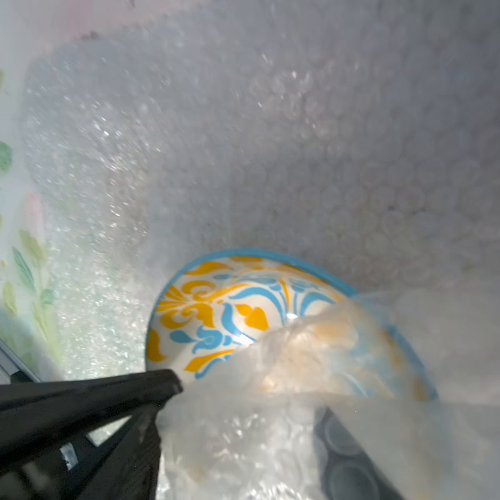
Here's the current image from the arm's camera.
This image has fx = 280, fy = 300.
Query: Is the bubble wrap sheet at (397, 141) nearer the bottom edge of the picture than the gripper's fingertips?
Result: No.
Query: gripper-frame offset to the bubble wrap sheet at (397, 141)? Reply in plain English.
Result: In the tool frame, the bubble wrap sheet at (397, 141) is offset from the fingertips by 0.067 m right, 0.076 m up and 0.057 m forward.
